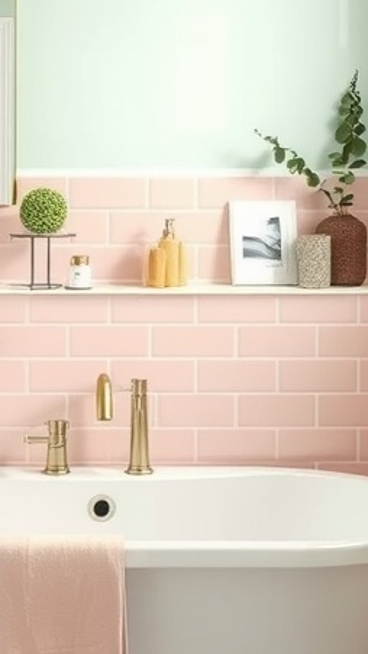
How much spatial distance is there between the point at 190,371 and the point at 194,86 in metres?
0.73

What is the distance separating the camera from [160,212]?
3.41 m

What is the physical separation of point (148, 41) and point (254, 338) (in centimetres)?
80

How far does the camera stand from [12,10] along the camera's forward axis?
3297mm

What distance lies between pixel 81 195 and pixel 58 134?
0.17 meters

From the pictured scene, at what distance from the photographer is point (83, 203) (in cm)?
339

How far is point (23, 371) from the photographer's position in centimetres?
333

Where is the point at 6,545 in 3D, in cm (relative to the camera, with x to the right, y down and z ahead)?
(-34, 41, 253)

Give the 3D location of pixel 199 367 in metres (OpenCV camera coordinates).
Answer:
(0.04, 0.10, 3.36)

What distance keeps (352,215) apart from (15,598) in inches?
55.3

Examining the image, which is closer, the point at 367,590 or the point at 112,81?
the point at 367,590

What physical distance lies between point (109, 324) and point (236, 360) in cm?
33

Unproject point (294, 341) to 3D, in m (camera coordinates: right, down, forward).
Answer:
(0.28, 0.03, 3.37)

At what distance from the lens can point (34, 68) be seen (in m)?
3.36

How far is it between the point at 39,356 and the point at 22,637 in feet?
3.08

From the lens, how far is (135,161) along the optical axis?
11.1ft

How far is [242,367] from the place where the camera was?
133 inches

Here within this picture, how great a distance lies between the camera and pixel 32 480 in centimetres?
325

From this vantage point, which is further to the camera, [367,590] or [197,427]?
[197,427]

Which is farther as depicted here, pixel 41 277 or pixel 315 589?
pixel 41 277

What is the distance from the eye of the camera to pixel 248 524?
330 cm
